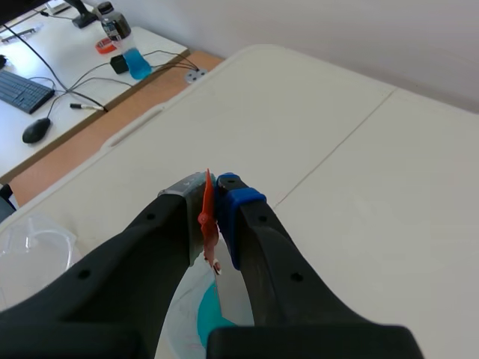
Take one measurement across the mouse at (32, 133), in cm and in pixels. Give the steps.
Physical size ≈ 9.6 cm
Opposite edges: (23, 141), (49, 120)
Size in the image = √((49 - 23)² + (141 - 120)²) = 33 px
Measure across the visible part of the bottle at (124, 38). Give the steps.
Physical size ≈ 5.9 cm
Opposite edges: (115, 44), (132, 35)
Size in the image = √((132 - 115)² + (44 - 35)²) = 19 px
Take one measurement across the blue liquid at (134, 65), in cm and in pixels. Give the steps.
Physical size ≈ 6.0 cm
Opposite edges: (128, 70), (143, 58)
Size in the image = √((143 - 128)² + (70 - 58)²) = 19 px
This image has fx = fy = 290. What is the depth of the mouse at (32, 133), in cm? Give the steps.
Depth = focal length · physical size / size in the image = 290 · 9.6 / 33 = 84.4 cm
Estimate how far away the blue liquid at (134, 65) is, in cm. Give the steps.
Depth = focal length · physical size / size in the image = 290 · 6.0 / 19 = 91.6 cm
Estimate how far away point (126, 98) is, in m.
0.929
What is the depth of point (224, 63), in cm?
50.9
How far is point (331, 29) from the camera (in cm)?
57.9
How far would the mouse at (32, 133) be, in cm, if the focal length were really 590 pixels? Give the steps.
Depth = focal length · physical size / size in the image = 590 · 9.6 / 33 = 171.6 cm
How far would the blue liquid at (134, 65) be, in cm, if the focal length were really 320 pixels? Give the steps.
Depth = focal length · physical size / size in the image = 320 · 6.0 / 19 = 101.1 cm
